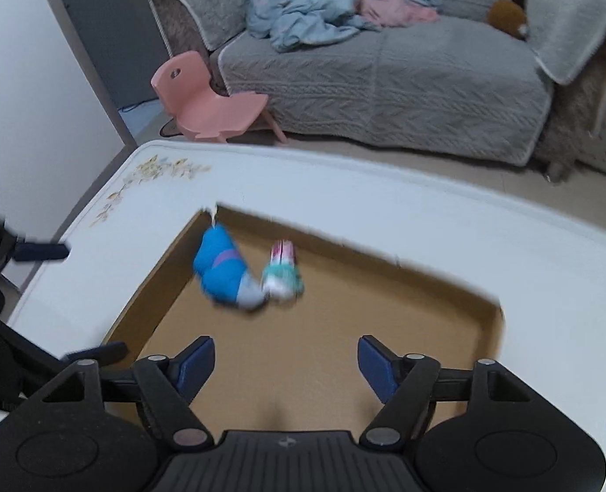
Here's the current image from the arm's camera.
Tell me how far into the scene point (479,212) sits, measured from the camera.
=> roughly 312 millimeters
Tell me how far into the scene point (326,349) sits, measured from the camera.
=> roughly 251 millimeters
Tell me how far into the scene point (522,141) sits, measured from the camera.
=> roughly 745 millimeters
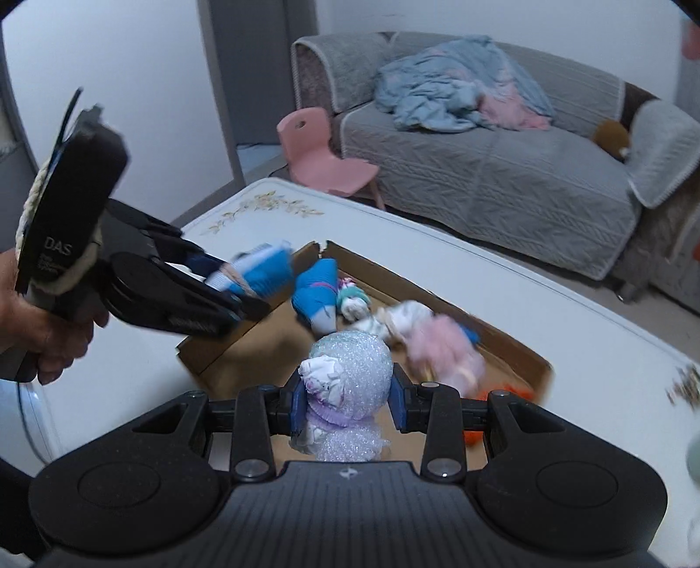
Tell me how far into the scene point (513,406) sits, measured from the camera.
=> roughly 77 millimeters
Tell me how far into the scene point (571,163) sits, measured from the camera.
=> roughly 742 millimeters
Tell me how far into the scene point (226,358) sits, measured from the camera.
=> roughly 317 millimeters
